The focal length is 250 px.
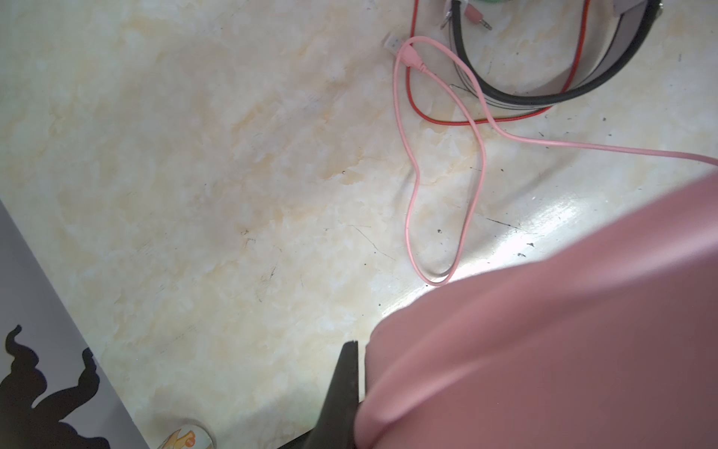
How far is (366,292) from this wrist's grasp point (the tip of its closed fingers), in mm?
206

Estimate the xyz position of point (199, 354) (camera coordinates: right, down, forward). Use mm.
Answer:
(-216, 174, 331)

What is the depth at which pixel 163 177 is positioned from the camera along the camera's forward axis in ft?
1.048

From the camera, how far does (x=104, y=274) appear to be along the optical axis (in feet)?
1.117

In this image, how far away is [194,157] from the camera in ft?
1.024

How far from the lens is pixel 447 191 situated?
0.910 feet

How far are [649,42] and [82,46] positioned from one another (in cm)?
64.5

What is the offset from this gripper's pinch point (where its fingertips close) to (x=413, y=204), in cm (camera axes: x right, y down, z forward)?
(5.7, -6.0, 18.8)

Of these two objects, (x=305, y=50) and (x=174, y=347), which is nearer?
(x=305, y=50)

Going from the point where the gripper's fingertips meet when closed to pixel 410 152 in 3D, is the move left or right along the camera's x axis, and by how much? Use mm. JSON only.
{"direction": "right", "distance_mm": 53}

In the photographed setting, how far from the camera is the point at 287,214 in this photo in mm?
302

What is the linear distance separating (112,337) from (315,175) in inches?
14.03

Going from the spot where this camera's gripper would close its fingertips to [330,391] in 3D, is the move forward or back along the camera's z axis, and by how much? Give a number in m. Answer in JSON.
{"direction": "back", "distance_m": 0.024}

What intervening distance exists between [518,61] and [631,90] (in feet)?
0.368

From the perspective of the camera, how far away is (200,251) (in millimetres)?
320

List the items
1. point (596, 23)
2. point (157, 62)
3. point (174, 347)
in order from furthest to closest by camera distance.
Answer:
point (174, 347) → point (157, 62) → point (596, 23)

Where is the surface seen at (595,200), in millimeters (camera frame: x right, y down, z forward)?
(240, -12, 259)

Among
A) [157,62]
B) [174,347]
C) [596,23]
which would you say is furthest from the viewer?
[174,347]

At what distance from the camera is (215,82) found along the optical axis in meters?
0.302

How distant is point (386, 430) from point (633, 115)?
35.2cm

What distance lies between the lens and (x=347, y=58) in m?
0.280

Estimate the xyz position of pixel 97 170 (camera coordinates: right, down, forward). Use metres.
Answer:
(-0.351, -0.052, 0.331)

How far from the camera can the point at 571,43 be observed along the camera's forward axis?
0.252 metres

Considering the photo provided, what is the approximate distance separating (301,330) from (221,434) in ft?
0.601

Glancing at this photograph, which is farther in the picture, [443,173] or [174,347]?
[174,347]

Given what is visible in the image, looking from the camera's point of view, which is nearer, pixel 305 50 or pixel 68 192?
pixel 305 50

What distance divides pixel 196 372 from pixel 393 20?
472 millimetres
